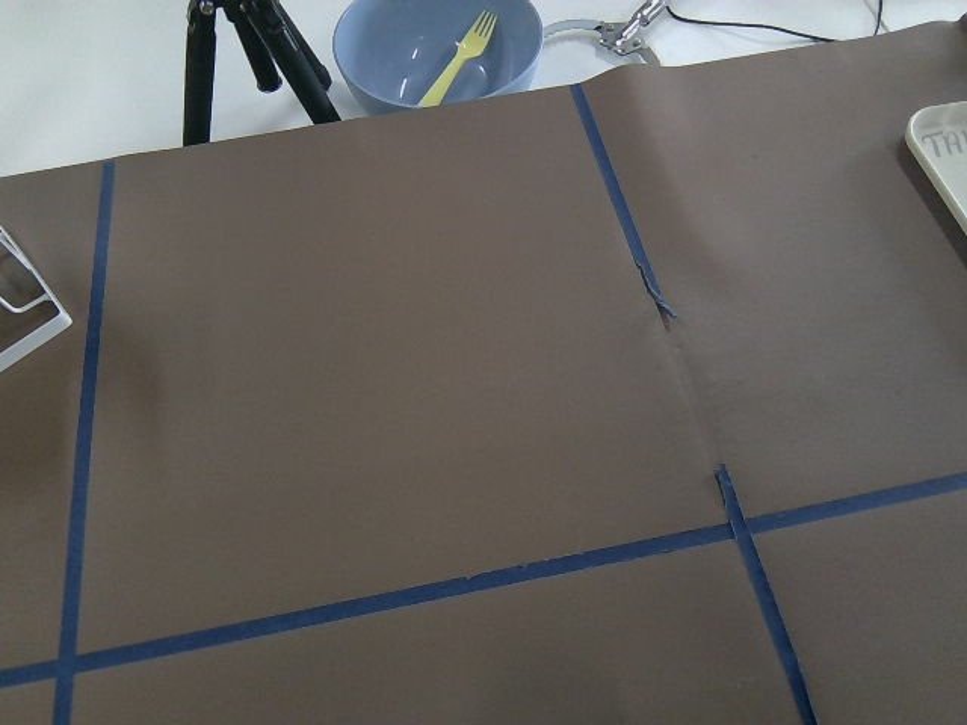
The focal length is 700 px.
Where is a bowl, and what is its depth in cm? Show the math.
Location: (395, 46)
Edges: (334, 56), (537, 56)
Span in the image = 537 - 334 = 203 px
True span: about 18.7 cm
Distance from the camera = focal length * true span / span in the image = 700 * 18.7 / 203 = 64.5 cm
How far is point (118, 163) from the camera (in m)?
0.578
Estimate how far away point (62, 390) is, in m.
0.483
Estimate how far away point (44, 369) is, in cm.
49.0
